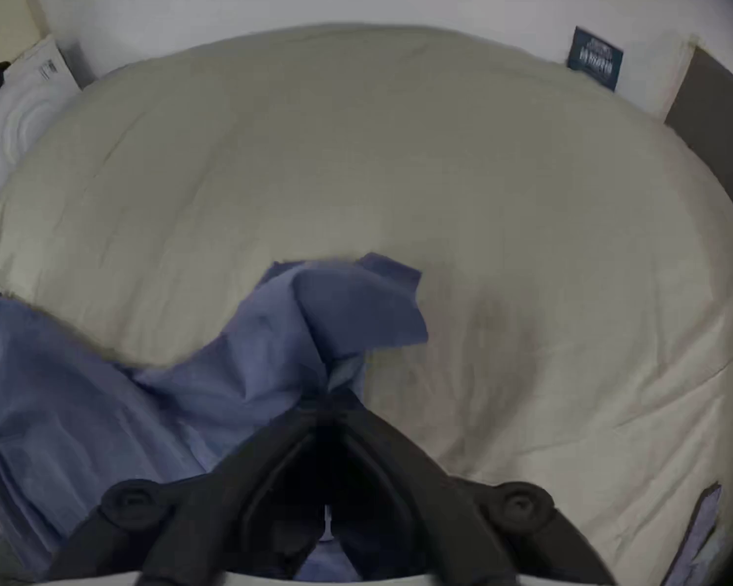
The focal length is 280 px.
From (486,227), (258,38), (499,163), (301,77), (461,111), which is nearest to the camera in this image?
(486,227)

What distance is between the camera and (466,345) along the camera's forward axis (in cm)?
15.1

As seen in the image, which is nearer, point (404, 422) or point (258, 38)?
point (404, 422)

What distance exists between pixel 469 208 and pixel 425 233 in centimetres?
4.3

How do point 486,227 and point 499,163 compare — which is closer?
point 486,227

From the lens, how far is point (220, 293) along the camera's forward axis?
6.19 inches

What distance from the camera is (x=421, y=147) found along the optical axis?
0.710 ft

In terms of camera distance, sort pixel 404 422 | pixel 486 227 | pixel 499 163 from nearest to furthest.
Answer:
pixel 404 422 < pixel 486 227 < pixel 499 163

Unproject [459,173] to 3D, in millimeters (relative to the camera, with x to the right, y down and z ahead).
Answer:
(78, -95, 204)

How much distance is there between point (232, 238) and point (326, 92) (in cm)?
21.6

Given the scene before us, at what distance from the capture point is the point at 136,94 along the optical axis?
0.32 meters

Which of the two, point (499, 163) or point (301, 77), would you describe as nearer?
point (499, 163)

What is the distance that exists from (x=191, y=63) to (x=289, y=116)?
42.9cm

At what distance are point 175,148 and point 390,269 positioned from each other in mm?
257

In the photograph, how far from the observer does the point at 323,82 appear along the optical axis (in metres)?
0.27

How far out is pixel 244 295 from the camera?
0.516 feet

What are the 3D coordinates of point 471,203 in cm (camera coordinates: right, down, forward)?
(7.9, -6.4, 19.1)

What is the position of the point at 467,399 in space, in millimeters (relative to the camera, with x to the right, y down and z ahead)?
(55, 58, 139)

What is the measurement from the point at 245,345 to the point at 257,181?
13.1cm

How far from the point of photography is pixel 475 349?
15.0 cm

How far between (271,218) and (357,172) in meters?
0.08

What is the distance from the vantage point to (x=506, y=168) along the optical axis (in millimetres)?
211

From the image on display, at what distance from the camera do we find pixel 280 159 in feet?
0.68
